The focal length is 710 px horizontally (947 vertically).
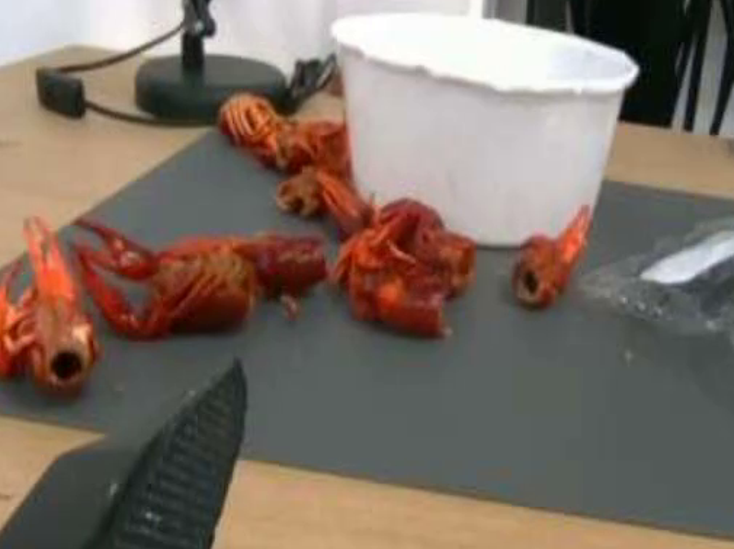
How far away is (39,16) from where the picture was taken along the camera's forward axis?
95.3 cm

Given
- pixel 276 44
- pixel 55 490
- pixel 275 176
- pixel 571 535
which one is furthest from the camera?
pixel 276 44

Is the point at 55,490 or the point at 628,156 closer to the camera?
the point at 55,490

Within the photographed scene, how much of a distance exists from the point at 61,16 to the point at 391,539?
33.44 inches

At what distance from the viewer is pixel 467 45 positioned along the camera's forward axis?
62.3 centimetres

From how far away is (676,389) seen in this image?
336 millimetres

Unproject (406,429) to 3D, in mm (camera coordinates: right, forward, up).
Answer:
(18, 310, -51)

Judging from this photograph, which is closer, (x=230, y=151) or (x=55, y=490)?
(x=55, y=490)

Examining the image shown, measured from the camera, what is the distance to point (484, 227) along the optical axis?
1.530 feet

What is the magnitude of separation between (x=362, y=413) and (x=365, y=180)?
0.211 meters

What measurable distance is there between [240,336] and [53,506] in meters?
0.287

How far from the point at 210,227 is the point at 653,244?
31.0cm

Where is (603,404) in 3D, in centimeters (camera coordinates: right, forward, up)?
(11.3, 32.5, -4.7)

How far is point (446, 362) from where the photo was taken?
1.163ft

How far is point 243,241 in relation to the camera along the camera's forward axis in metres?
0.401

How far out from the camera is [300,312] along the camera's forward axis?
0.394m

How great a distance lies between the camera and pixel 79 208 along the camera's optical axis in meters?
0.514

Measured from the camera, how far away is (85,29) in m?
0.949

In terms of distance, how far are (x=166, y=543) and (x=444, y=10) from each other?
752 millimetres

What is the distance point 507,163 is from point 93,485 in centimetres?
38.3

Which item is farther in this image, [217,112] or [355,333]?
[217,112]

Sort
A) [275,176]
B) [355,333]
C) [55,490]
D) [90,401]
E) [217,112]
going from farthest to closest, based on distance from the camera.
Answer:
[217,112], [275,176], [355,333], [90,401], [55,490]

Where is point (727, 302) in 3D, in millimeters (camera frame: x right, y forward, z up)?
(197, 363, -12)
